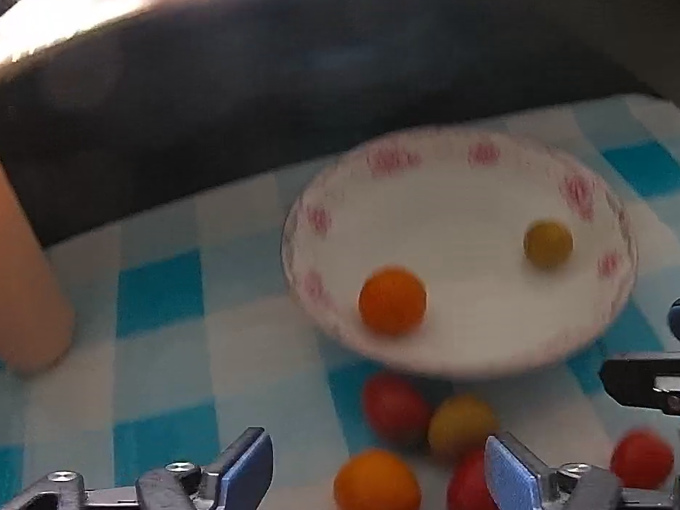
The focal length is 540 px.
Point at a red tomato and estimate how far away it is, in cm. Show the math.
Pixel: (397, 414)
Edge pixels: (368, 380), (421, 440)
Size in the image = √((421 - 368)² + (440 - 380)²) = 80 px
Actual size ≈ 3.4 cm
Depth = focal length × actual size / size in the image = 540 × 3.4 / 80 = 22.9 cm
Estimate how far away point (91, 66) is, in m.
0.250
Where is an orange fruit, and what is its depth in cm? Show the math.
Pixel: (393, 299)
Edge pixels: (392, 266), (392, 336)
Size in the image = 336 - 266 = 70 px
Actual size ≈ 3.2 cm
Depth = focal length × actual size / size in the image = 540 × 3.2 / 70 = 24.7 cm
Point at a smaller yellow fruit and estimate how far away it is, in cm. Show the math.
Pixel: (547, 240)
Edge pixels: (548, 220), (548, 269)
Size in the image = 269 - 220 = 49 px
Actual size ≈ 2.6 cm
Depth = focal length × actual size / size in the image = 540 × 2.6 / 49 = 28.7 cm
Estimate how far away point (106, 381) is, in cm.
26.2
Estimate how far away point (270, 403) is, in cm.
25.0
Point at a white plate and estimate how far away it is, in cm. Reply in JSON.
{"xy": [446, 204], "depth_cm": 31.4}
